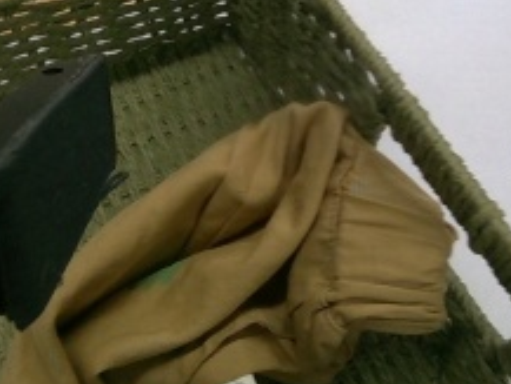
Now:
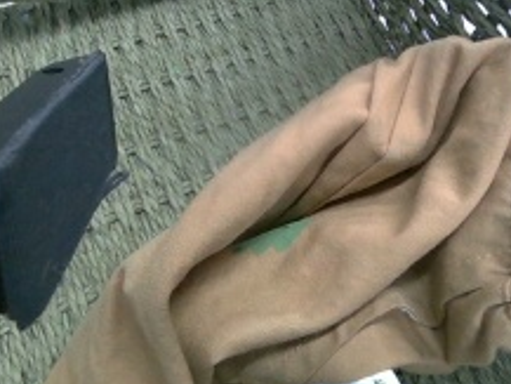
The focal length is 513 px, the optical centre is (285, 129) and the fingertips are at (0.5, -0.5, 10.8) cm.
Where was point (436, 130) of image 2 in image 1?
[285, 177]
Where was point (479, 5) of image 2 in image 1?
[323, 76]
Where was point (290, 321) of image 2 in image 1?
[161, 337]
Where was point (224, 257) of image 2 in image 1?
[123, 294]
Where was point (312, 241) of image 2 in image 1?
[186, 274]
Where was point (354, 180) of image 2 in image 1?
[226, 223]
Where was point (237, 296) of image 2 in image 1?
[124, 322]
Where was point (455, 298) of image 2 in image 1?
[294, 309]
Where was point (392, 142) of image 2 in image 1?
[250, 190]
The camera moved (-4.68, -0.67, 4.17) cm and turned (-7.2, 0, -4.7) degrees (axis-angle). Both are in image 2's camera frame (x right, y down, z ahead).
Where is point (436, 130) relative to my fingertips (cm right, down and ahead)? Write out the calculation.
Match in image 1: (285, 177)
Lens distortion: small
Corrected for the turn = (285, 177) rotated by (7.2, 0, 4.7) degrees = (284, 112)
Parallax in x = 284 - 436 = -152 px
Pixels from centre = 284 - 285 = -1 px
Depth = (focal length * move right - pixels from centre * move ahead) / parallax = (513 * (-4.68) - (-1) * 4.17) / (-152) = (-2400.84 - (-4.17)) / (-152) = -2396.67 / (-152) = 15.8 cm
Right of the camera = (x - centre x) * depth / focal length = (436 - 285) * 15.8 / 513 = 4.7 cm
Down from the camera = (y - centre y) * depth / focal length = (130 - 129) * 15.8 / 513 = 0.0 cm
Offset = (right, down, depth) - fingertips = (4.7, 0.0, 15.8) - (0.5, -0.5, 10.8) = (4.2, 0.5, 5.0) cm
Between the fingers? no
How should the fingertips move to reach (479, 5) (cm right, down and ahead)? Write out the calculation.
Match in image 1: (323, 76)
Lens distortion: small
Corrected for the turn = (323, 76) rotated by (7.2, 0, 4.7) degrees = (331, 13)
Parallax in x = 331 - 479 = -148 px
Pixels from centre = 331 - 285 = 46 px
Depth = (focal length * move right - pixels from centre * move ahead) / parallax = (513 * (-4.68) - 46 * 4.17) / (-148) = (-2400.84 - 191.82) / (-148) = -2592.66 / (-148) = 17.5 cm
Right of the camera = (x - centre x) * depth / focal length = (479 - 285) * 17.5 / 513 = 6.6 cm
Down from the camera = (y - centre y) * depth / focal length = (5 - 129) * 17.5 / 513 = -4.2 cm
Offset = (right, down, depth) - fingertips = (6.6, -4.2, 17.5) - (0.5, -0.5, 10.8) = (6.1, -3.7, 6.7) cm
Between the fingers? no
